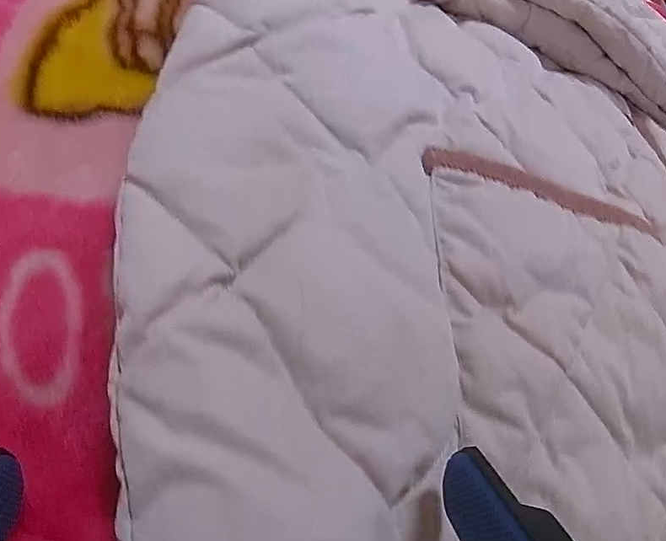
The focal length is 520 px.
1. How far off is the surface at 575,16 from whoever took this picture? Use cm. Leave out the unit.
27.8
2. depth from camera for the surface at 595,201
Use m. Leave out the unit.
0.206
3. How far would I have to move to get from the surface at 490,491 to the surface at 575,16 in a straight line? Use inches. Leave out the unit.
11.9
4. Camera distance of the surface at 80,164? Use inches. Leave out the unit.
6.0
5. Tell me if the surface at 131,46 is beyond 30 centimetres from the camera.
no
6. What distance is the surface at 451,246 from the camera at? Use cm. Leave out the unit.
16.0
